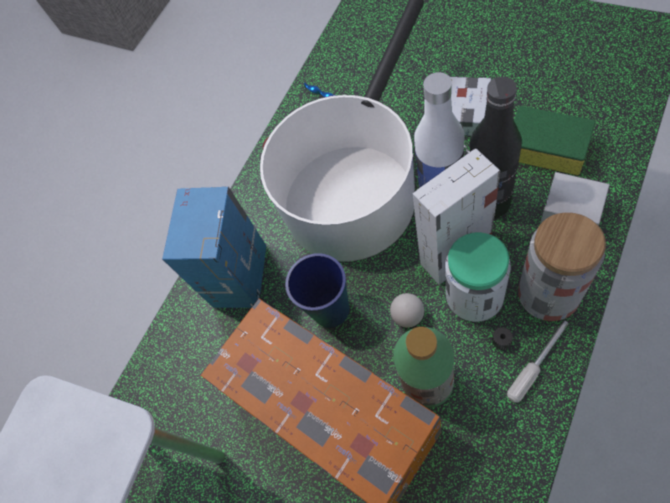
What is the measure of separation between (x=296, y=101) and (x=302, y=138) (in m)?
0.142

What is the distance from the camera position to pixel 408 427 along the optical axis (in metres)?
0.598

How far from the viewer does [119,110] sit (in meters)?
1.978

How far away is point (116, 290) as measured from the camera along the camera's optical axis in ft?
5.458

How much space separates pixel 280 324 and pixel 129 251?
117.9 cm

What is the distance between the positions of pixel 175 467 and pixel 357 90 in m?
0.621

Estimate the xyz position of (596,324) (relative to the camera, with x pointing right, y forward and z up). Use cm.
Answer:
(32.1, 70.6, -9.0)

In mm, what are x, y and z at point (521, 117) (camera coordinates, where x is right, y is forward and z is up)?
(262, 808, 188)

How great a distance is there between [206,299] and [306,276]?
0.496ft

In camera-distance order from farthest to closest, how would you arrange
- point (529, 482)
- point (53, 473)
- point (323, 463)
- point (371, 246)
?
1. point (371, 246)
2. point (529, 482)
3. point (323, 463)
4. point (53, 473)

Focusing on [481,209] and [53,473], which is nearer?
[53,473]

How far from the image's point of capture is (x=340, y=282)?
0.736 metres

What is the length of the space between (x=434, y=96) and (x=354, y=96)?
0.616 ft

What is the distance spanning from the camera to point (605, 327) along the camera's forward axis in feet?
4.501

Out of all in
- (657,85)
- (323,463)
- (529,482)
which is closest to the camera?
(323,463)

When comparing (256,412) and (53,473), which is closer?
(53,473)

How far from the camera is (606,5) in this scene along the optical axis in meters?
0.919

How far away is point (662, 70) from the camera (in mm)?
847

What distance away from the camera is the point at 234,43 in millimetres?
2018

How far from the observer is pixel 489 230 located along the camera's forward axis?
0.725m

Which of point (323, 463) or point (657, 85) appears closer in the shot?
point (323, 463)

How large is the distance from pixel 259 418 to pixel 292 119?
1.318 ft

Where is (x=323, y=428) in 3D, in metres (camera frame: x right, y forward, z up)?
(-0.012, 0.613, -0.189)
